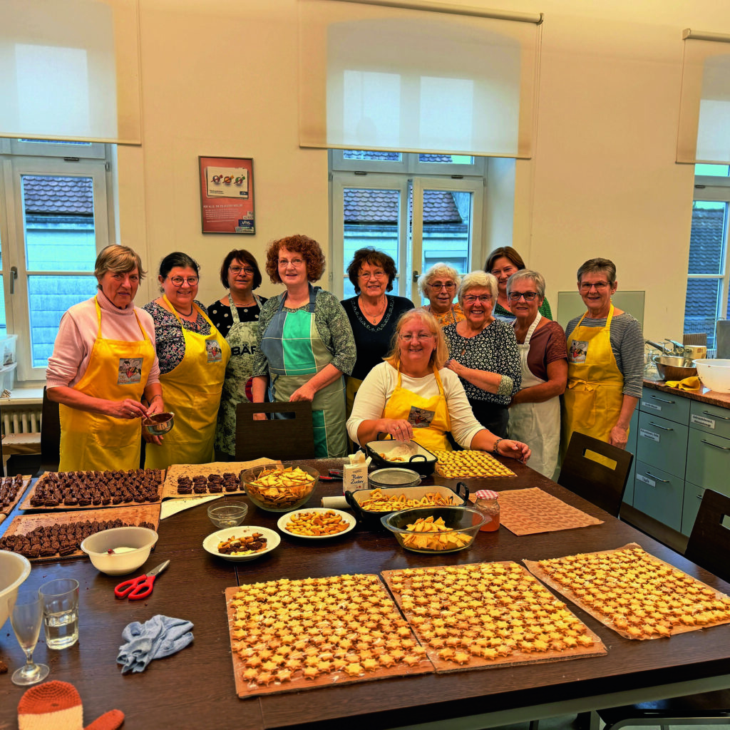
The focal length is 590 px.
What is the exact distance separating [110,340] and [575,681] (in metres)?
2.07

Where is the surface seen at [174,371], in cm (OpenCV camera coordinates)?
(-90, 3, 278)

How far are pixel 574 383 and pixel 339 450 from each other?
1.24 meters

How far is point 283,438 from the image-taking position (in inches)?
101

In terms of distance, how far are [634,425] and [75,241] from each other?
12.5 ft

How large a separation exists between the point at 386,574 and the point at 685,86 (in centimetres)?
457

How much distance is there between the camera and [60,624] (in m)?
1.11

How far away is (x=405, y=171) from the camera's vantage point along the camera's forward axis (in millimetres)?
4387

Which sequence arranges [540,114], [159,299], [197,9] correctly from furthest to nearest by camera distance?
1. [540,114]
2. [197,9]
3. [159,299]

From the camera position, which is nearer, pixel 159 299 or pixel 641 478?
pixel 159 299

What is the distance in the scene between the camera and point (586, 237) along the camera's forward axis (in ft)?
14.3

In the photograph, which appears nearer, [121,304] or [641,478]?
[121,304]

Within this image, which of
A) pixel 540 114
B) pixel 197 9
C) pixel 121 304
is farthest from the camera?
pixel 540 114

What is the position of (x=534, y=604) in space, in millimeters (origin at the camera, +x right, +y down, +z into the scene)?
(360, 509, 1259)

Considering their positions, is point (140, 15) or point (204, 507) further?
point (140, 15)

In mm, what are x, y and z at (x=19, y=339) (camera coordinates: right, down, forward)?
(-2260, -166, 3871)

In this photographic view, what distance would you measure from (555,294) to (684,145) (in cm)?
154

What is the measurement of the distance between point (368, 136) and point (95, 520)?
301 centimetres

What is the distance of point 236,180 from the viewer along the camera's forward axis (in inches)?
143

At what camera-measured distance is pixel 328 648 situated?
3.60ft

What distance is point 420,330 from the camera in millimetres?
2402

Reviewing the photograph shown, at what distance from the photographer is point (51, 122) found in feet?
11.0

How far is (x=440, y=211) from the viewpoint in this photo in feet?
14.8
